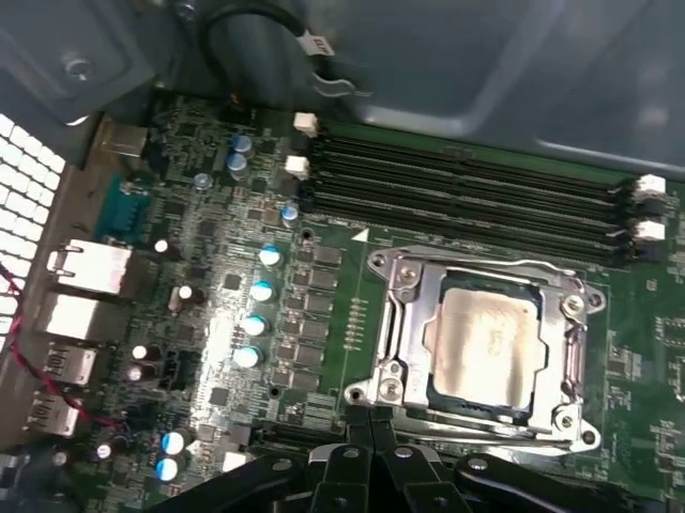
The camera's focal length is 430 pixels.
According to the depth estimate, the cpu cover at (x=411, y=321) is 6.7 in from the camera.
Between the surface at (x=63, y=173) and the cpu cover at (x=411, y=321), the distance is 5.5 in.
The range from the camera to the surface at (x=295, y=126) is 7.0 in.
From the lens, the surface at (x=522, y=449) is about 6.3 in away.
